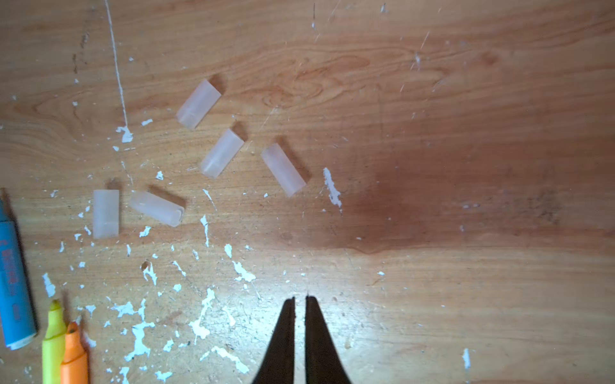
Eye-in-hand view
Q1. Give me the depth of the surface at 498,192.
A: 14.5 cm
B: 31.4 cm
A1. A

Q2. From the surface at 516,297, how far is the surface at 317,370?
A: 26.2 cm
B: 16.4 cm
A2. B

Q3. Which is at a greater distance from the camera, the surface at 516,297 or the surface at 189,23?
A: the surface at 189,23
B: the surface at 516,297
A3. A

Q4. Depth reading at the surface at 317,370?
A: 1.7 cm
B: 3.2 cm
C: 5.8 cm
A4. C

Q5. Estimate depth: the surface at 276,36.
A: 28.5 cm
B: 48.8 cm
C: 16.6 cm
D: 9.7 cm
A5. C

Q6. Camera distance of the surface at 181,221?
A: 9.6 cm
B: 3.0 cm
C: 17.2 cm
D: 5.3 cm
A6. C

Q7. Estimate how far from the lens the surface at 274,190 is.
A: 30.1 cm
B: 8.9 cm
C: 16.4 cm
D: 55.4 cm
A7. C

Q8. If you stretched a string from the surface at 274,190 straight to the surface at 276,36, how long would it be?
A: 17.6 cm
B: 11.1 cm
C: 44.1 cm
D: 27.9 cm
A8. B

